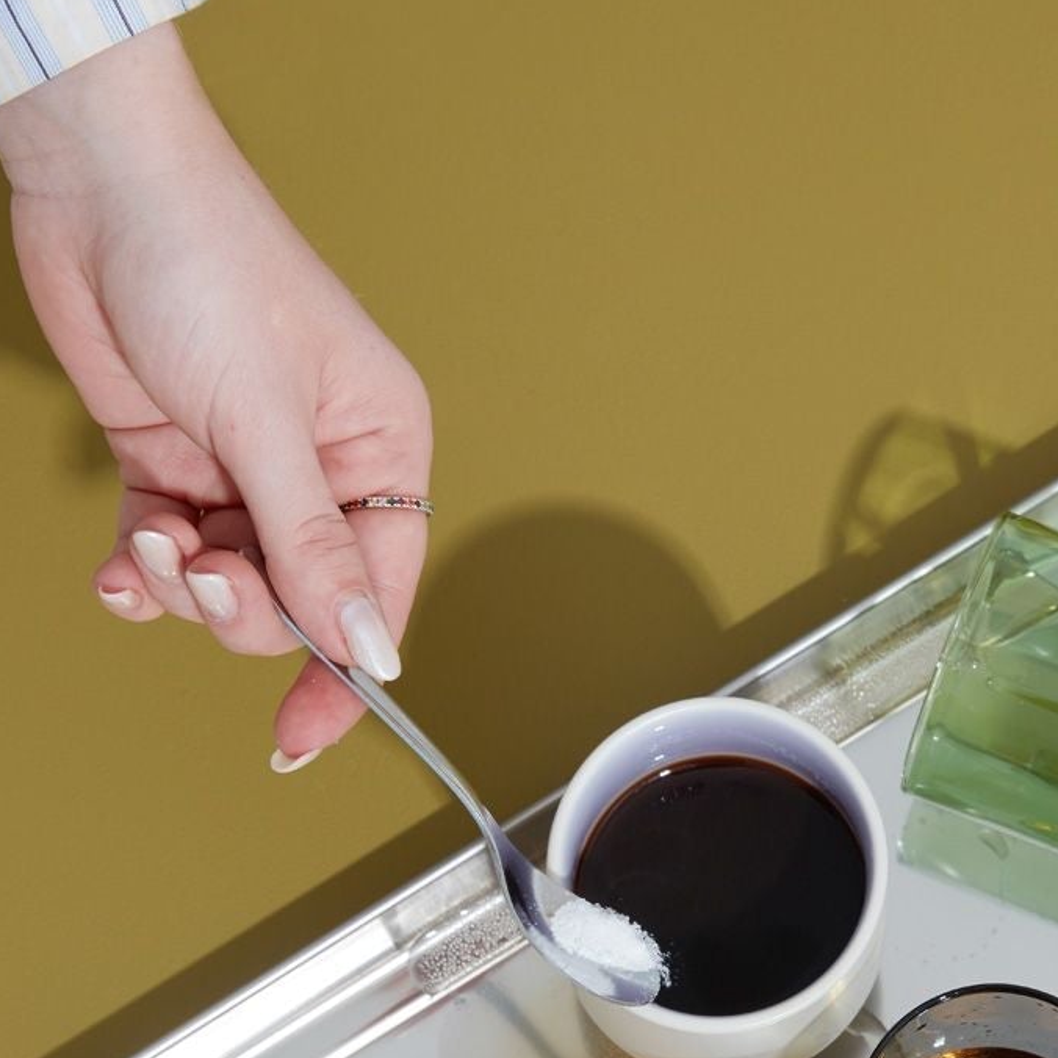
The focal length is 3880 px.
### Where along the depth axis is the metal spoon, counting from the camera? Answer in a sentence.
I'd estimate 95 cm.

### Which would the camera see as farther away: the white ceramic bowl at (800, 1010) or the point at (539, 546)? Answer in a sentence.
It's the point at (539, 546).

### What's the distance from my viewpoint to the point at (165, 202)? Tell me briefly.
About 96 cm.

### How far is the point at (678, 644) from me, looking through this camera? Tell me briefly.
About 107 cm from the camera.

